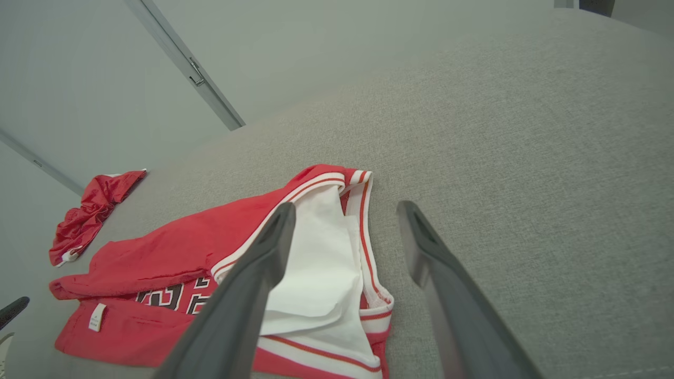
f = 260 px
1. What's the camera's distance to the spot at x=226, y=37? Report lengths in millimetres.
697 mm.
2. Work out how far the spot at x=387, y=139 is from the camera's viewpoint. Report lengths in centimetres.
About 27.5 cm from the camera.
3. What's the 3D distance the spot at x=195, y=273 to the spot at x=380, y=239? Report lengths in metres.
Around 0.187 m.
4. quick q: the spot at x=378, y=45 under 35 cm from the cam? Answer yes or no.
no
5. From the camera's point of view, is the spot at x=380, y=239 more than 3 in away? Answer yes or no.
yes
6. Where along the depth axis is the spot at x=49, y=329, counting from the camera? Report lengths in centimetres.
35.8 cm from the camera.
